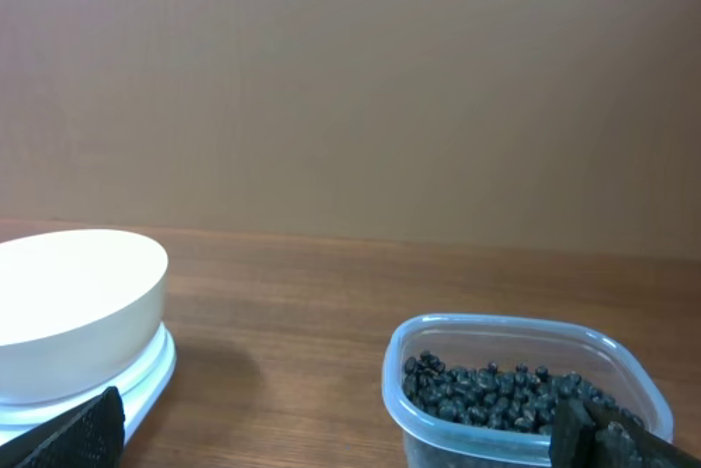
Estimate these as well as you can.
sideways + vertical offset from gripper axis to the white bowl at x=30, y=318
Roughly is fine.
It's 26 centimeters left and 13 centimeters down.
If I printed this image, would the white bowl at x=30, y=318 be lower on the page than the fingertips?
No.
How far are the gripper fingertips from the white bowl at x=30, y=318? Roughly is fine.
38 centimeters away.
